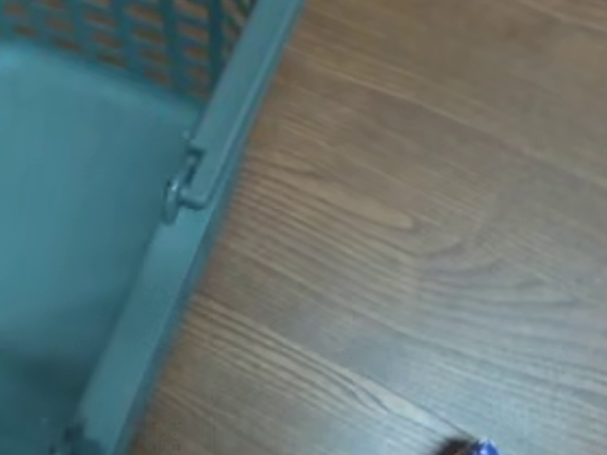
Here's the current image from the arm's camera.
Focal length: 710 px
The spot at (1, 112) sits 20.4 inches from the camera.
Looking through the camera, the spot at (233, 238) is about 20.7 inches away.
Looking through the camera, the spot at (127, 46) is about 18.8 inches away.
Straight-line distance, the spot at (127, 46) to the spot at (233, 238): 6.0 inches.
